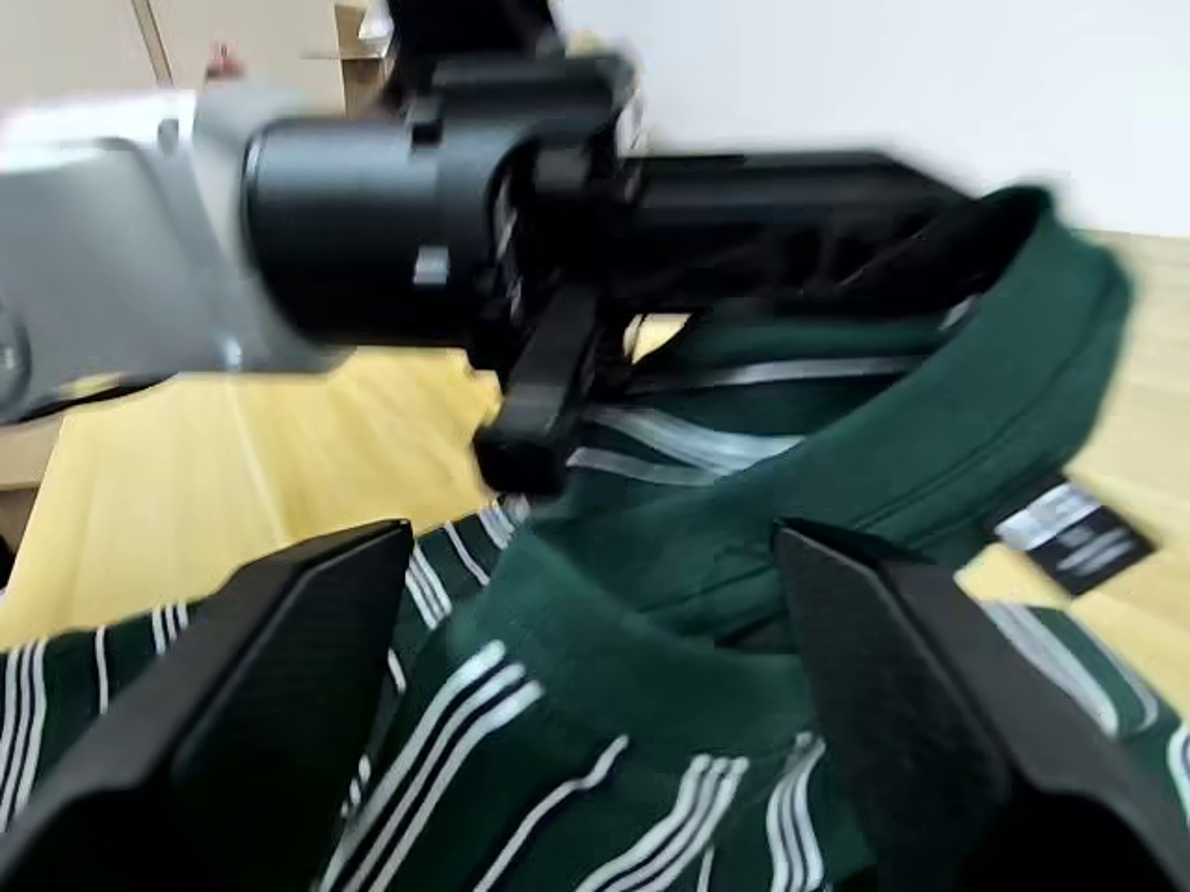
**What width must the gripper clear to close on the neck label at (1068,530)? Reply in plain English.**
Just about 18 mm.

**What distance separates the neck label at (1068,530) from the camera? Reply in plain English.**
The neck label at (1068,530) sits about 93 mm away.

